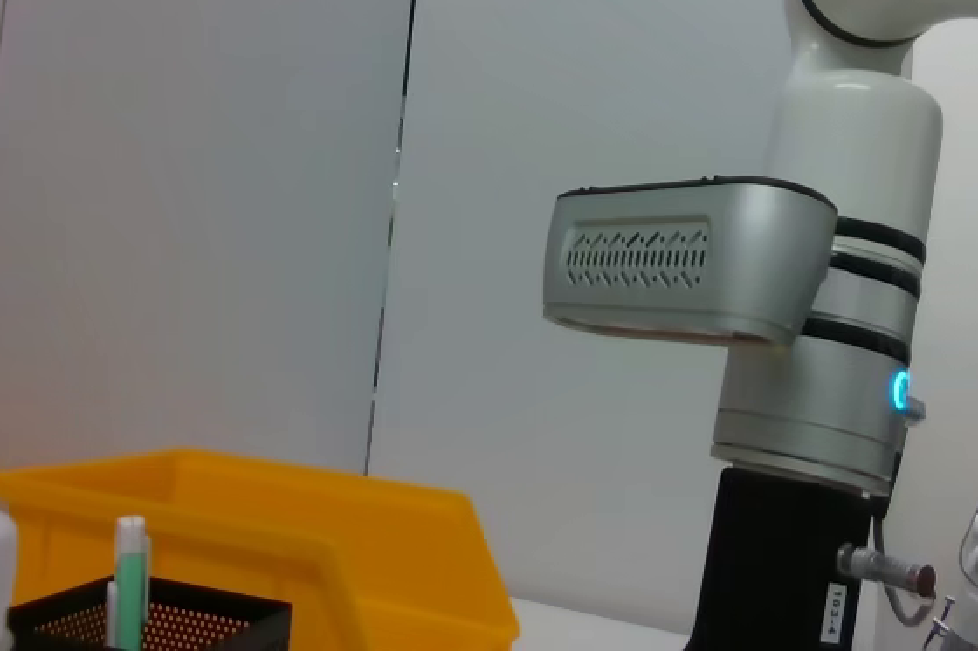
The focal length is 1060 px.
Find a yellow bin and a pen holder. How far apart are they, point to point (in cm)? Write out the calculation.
Yellow bin: at (385, 568), depth ~ 54.8 cm
Pen holder: at (194, 616), depth ~ 37.4 cm
Difference in the image plane ~ 6.4 cm
Depth difference = 54.8 - 37.4 = 17.4 cm
Straight-line distance = sqrt(difference in the image plane**2 + depth difference**2) = sqrt(6.4**2 + 17.4**2) = 18.5 cm
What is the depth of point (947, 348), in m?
2.261
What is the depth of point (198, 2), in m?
0.677
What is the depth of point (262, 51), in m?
0.736
